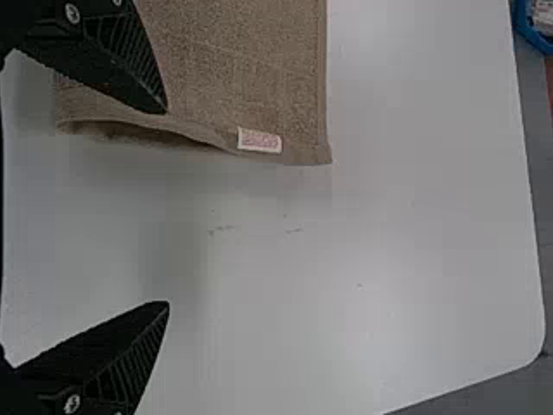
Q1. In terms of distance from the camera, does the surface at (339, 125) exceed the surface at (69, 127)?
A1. Yes

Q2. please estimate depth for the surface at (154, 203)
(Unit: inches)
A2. About 8.8 inches

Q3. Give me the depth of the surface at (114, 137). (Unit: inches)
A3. About 8.6 inches

